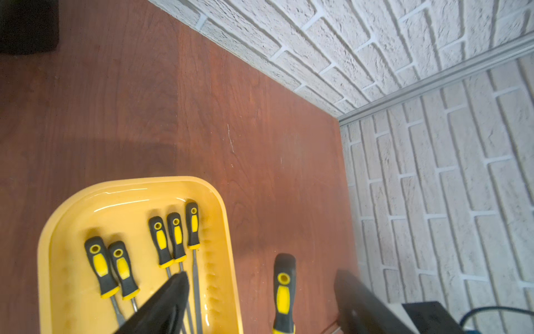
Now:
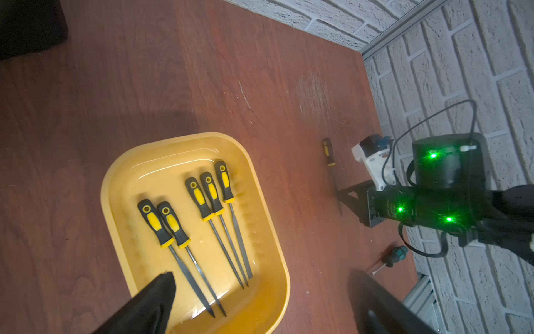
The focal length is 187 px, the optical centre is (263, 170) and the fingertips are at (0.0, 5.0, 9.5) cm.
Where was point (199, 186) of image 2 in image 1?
[164, 228]
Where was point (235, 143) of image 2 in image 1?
[212, 190]
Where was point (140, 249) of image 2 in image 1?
[73, 298]
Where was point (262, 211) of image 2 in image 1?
[227, 263]
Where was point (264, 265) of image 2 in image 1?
[218, 325]
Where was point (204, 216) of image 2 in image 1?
[161, 262]
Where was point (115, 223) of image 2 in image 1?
[48, 263]
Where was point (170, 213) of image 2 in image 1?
[123, 256]
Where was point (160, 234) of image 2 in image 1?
[103, 281]
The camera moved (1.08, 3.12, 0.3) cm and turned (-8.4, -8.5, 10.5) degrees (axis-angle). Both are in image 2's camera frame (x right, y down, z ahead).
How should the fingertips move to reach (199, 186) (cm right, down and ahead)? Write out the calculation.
Same point in image 1: (164, 228)
Lens distortion: small, but non-square pixels can throw off triangulation
Depth by eye ≈ 26.8 cm
Right of the camera ≈ -9.1 cm
Down from the camera ≈ 2.1 cm
Offset = (right, down, depth) - fingertips = (-9.1, 2.1, 26.8) - (0.0, 5.0, 9.5) = (-9.1, -2.9, 17.3) cm
Between the fingers? no
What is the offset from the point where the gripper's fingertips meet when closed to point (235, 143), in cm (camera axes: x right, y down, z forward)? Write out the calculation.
Same point in image 1: (212, 190)
Lens distortion: small, but non-square pixels can throw off triangulation
Depth by eye ≈ 25.7 cm
Right of the camera ≈ -3.8 cm
Down from the camera ≈ -3.5 cm
Offset = (right, down, depth) - fingertips = (-3.8, -3.5, 25.7) - (0.0, 5.0, 9.5) = (-3.8, -8.5, 16.2) cm
Between the fingers? no
